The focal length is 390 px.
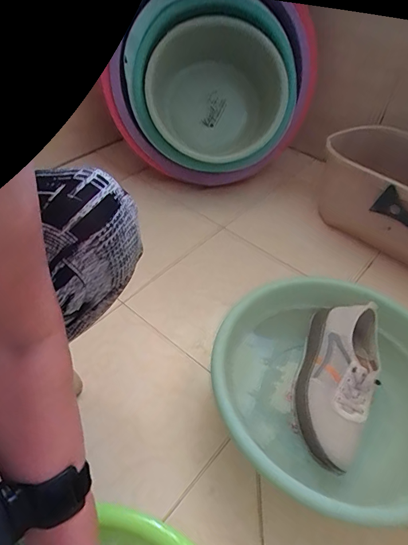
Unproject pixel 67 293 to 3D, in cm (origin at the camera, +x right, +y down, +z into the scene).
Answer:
(-12.1, 1.9, 34.2)

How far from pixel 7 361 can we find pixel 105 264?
0.355ft

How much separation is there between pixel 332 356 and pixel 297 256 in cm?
48.1

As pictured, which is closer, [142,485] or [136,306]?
[142,485]

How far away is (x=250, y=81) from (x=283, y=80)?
4.18 inches

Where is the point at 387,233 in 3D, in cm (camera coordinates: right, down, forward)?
(38.1, -8.2, 80.4)

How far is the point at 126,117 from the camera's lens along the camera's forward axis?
0.876 m

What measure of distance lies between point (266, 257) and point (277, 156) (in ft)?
1.476

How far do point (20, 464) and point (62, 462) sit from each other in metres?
0.031

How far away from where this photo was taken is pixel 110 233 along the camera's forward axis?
33.2 centimetres

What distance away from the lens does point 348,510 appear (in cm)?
40.6

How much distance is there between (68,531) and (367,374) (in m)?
0.417

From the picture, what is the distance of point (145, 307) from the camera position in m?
0.715

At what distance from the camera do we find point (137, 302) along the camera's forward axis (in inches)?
28.49

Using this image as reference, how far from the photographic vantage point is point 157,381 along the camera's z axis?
0.619 m

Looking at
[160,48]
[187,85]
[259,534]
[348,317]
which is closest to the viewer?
[259,534]

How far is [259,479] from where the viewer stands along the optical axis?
526 mm

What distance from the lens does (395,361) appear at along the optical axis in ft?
1.987

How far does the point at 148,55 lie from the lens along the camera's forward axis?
808 millimetres

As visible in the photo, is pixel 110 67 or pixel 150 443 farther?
pixel 110 67

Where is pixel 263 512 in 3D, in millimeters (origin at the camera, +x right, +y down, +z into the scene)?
(78, 313, 504)

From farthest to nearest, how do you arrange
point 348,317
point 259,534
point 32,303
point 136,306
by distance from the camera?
point 136,306 > point 348,317 > point 259,534 > point 32,303

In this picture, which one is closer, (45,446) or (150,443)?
(45,446)
